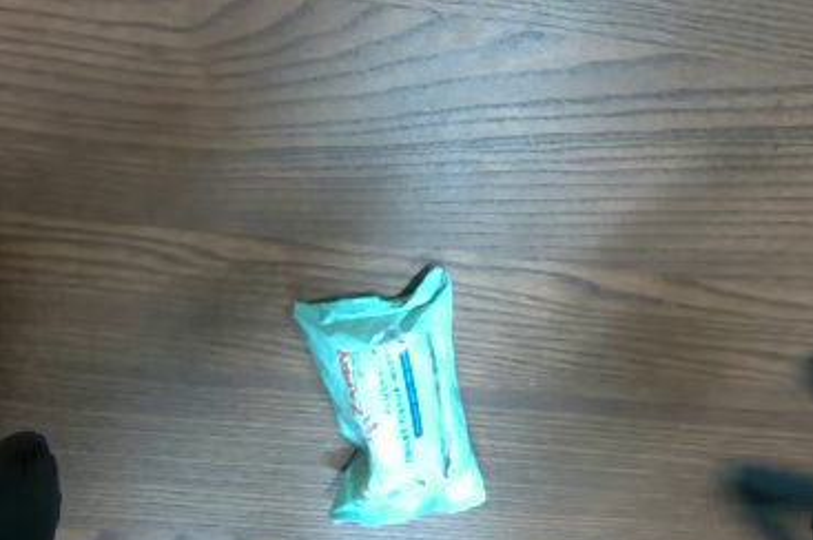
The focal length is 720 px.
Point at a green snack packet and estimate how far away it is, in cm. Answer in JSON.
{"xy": [382, 339], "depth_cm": 35.0}
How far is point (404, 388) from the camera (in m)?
0.35
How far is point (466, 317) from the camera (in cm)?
38.3
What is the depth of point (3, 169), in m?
0.34
